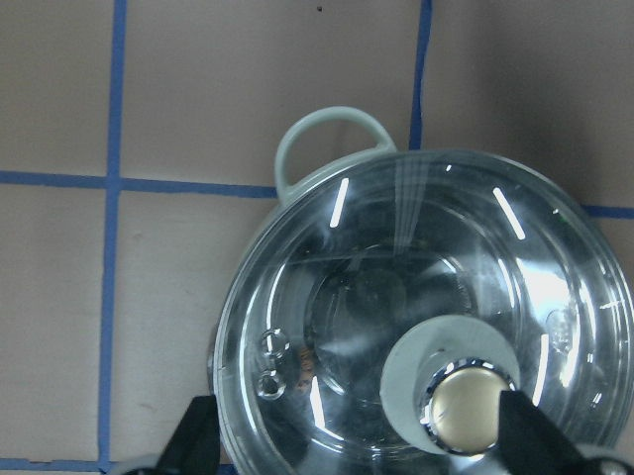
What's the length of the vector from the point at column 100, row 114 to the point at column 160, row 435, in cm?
From the point at column 100, row 114 to the point at column 160, row 435 it is 27.0 cm.

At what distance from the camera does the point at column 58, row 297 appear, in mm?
The point at column 58, row 297 lies at roughly 374 mm from the camera.

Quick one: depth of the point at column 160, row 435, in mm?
The estimated depth of the point at column 160, row 435 from the camera is 388 mm.

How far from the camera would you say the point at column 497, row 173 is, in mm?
In camera coordinates, the point at column 497, row 173 has a depth of 264 mm.

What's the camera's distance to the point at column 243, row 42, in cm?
The distance between the lens and the point at column 243, row 42 is 36.5 cm.

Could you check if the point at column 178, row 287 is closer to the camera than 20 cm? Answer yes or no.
No

